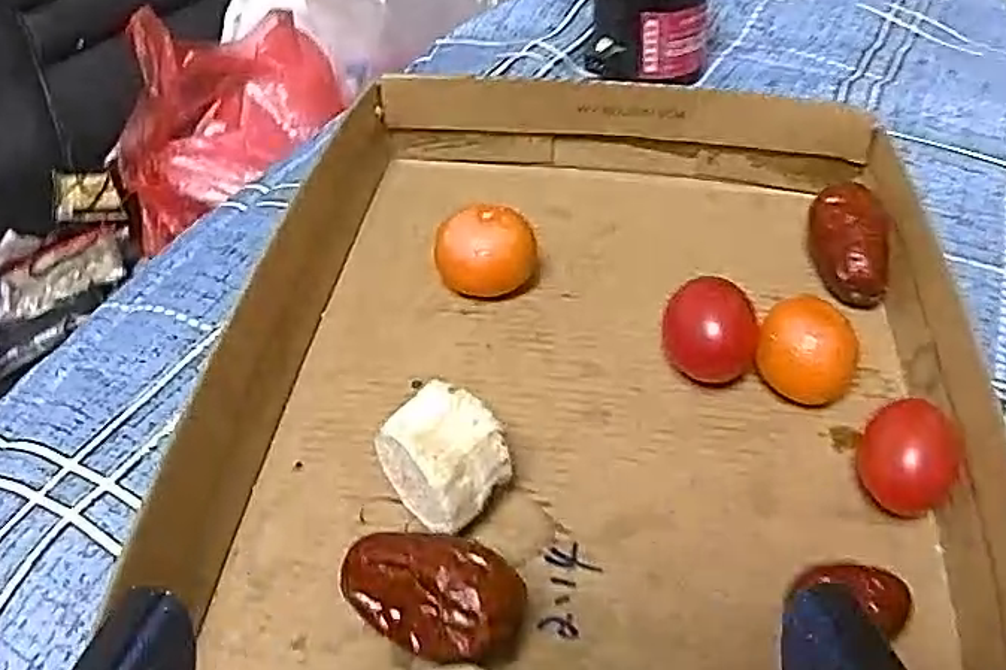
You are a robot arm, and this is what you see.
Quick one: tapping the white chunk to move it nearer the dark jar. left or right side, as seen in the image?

left

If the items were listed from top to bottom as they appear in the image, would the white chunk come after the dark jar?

yes

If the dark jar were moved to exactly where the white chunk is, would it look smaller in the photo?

no

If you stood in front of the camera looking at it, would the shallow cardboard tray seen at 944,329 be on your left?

yes

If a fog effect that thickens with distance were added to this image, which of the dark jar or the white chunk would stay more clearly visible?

the white chunk

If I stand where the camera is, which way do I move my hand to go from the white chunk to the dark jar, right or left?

right

